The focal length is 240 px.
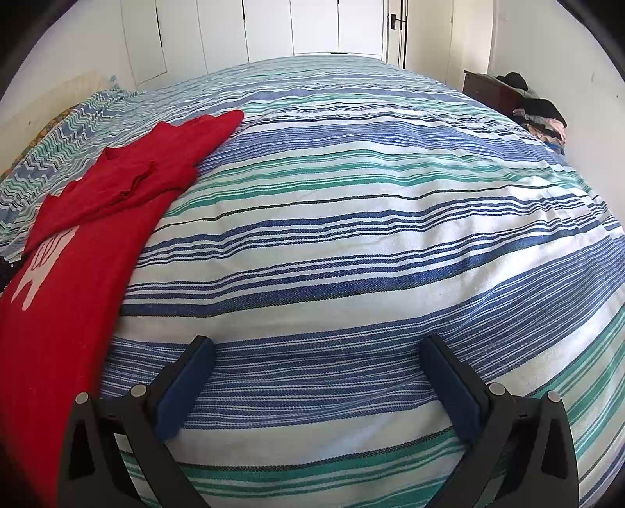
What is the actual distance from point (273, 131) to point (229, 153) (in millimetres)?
50

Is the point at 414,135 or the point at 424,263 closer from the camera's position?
the point at 424,263

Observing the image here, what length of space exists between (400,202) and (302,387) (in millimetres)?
111

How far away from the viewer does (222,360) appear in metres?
0.085

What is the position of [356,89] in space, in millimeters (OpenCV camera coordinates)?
(72, -312, 329)

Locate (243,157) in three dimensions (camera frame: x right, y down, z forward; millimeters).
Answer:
(-59, -93, 179)

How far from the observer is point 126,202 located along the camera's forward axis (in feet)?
0.510

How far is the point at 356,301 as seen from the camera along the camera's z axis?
0.095 metres

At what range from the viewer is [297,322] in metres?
0.091

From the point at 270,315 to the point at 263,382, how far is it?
1.06 inches

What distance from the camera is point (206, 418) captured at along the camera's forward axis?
0.068 m

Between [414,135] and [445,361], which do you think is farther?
[414,135]

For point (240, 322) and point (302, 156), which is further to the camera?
point (302, 156)

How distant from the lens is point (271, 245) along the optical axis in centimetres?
11.5

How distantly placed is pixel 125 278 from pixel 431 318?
15.5cm

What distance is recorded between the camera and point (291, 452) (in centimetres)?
6.1

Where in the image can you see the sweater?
(78, 254)

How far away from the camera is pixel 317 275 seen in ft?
0.340
